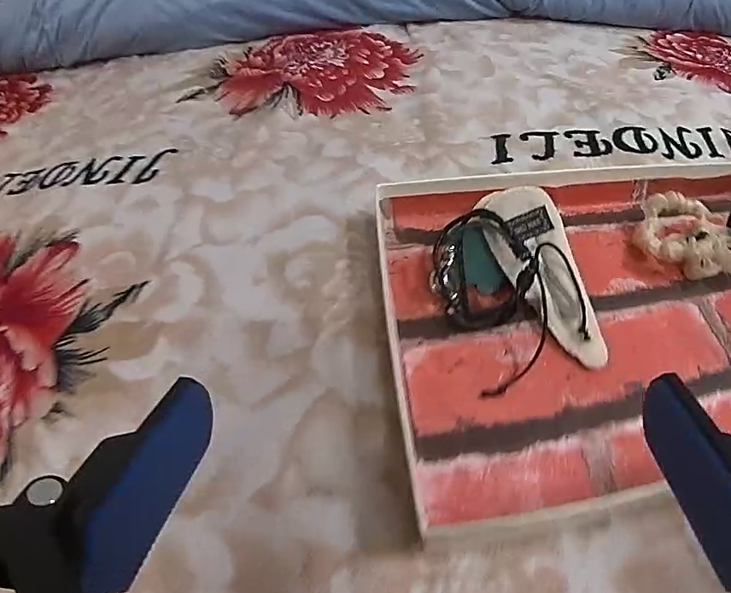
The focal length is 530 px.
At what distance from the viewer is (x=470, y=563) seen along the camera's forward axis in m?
0.218

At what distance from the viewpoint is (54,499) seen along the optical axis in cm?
7.3

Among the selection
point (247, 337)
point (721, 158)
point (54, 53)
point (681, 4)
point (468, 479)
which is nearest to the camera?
point (468, 479)

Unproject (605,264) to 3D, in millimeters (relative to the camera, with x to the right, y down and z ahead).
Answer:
(162, -20, 333)

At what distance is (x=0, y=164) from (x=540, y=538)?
68.8 centimetres

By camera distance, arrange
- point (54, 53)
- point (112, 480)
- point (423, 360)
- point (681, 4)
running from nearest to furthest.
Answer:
1. point (112, 480)
2. point (423, 360)
3. point (681, 4)
4. point (54, 53)

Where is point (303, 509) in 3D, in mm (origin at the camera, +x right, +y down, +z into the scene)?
(-32, 105, 244)

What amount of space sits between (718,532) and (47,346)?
37.9 cm

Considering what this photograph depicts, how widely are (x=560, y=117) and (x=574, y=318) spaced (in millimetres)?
281

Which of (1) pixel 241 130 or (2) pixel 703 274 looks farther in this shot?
(1) pixel 241 130

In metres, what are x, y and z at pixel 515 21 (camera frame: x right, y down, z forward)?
(0.217, -0.405, 0.682)

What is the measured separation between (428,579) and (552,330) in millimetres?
156

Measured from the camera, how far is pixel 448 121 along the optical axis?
19.16 inches

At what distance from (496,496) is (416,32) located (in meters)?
0.641

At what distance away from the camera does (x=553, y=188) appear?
0.365 metres

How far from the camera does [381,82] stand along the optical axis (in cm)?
56.6

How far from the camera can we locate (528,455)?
24.8cm

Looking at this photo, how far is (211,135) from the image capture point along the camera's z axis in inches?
20.09

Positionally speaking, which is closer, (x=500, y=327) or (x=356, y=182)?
(x=500, y=327)

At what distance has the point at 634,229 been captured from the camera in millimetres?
354

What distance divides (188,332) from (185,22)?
1.858 feet

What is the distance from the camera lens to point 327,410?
281 mm

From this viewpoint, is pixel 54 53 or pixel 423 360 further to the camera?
pixel 54 53
